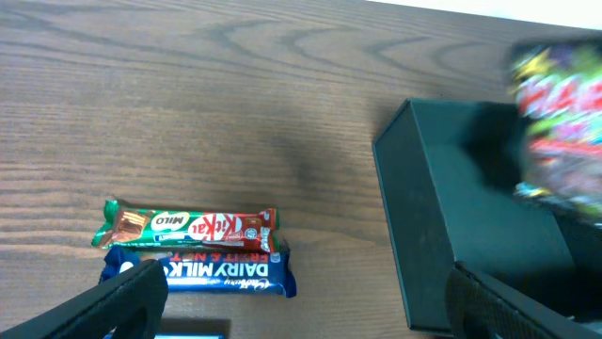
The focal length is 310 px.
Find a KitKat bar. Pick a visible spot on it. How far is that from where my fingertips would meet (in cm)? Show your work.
Where the fingertips would meet: pixel (300, 277), depth ≈ 9.5 cm
KitKat bar: pixel (138, 226), depth ≈ 23.2 cm
Ahead = object depth - fingertip depth = 23.2 - 9.5 = 13.7 cm
Right of the fingertips ≈ -12.5 cm
Down from the fingertips ≈ 1.0 cm
Straight-line distance = sqrt(ahead^2 + right^2 + down^2) = sqrt(13.7^2 + (-12.5)^2 + 1.0^2) = 18.6 cm
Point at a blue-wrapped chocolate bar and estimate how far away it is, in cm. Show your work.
Pixel: (220, 272)
Edge pixels: (197, 291), (198, 253)
Apparent size = sqrt((198 - 197)^2 + (291 - 253)^2) = 38 px
Physical size ≈ 2.8 cm
Depth = focal length * physical size / apparent size = 310 * 2.8 / 38 = 22.8 cm
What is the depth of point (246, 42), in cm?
36.1
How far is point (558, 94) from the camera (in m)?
0.20
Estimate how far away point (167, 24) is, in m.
0.35
